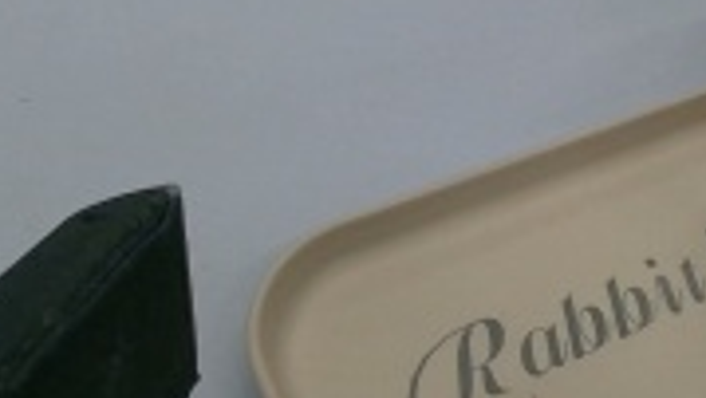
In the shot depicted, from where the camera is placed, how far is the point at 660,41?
28.9 centimetres

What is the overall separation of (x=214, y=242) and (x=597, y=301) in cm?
10.3

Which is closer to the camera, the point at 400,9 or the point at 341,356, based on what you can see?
the point at 341,356

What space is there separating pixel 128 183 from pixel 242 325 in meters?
0.064

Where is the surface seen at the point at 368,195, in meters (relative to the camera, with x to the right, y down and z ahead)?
(0.005, -0.001, 0.247)

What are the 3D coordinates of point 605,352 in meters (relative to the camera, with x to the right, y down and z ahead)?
(0.062, 0.038, 0.205)

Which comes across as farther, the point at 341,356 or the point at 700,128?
the point at 700,128

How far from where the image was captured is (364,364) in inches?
8.16

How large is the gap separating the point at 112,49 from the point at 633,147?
17.7cm

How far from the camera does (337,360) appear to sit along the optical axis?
0.683 feet

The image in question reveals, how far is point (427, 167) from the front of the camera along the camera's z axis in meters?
0.253

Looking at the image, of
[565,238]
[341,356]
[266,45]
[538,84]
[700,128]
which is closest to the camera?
[341,356]

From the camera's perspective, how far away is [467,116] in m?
0.267

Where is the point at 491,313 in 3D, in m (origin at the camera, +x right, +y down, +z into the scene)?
(0.035, 0.029, 0.215)

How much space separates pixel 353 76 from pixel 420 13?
43mm

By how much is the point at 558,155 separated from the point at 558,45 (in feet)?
0.213

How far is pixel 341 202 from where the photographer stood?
24.6cm

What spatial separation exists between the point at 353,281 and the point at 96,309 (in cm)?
15.0

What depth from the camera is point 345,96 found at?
10.92 inches

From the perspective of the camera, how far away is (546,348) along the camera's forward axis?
0.206 meters

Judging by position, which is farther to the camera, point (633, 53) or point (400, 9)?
point (400, 9)

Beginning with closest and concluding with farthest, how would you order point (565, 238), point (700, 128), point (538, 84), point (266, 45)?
1. point (565, 238)
2. point (700, 128)
3. point (538, 84)
4. point (266, 45)

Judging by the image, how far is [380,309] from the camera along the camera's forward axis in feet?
0.714
